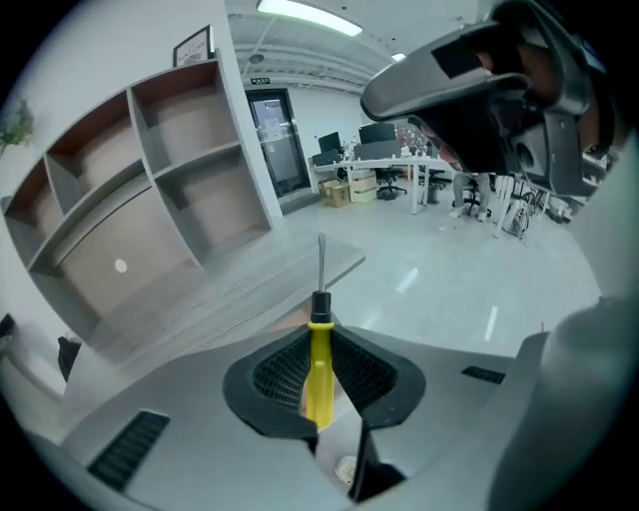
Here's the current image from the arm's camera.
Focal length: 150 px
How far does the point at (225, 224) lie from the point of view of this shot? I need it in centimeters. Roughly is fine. 50cm
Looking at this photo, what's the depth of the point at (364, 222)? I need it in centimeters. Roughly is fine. 216cm
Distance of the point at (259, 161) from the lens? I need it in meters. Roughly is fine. 0.49m
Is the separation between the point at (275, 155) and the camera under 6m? yes
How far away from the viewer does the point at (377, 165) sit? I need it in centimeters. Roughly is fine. 212cm
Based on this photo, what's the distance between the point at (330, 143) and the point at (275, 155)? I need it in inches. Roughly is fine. 51in
